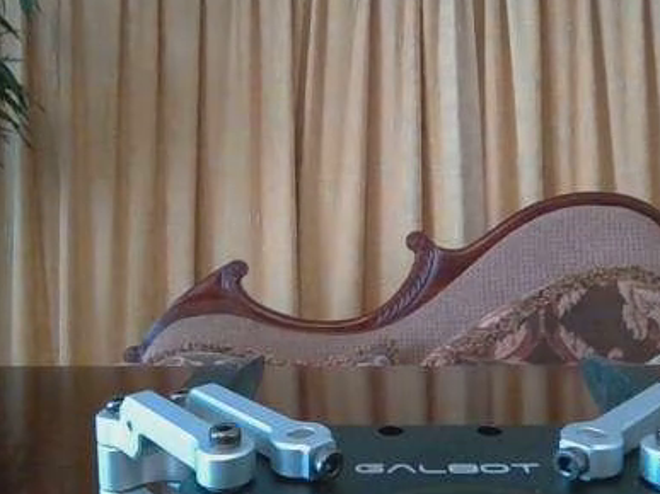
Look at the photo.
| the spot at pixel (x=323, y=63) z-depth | 2.59 meters |
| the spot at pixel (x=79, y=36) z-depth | 2.71 meters |
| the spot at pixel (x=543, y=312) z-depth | 1.67 meters |
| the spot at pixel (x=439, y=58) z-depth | 2.47 meters |
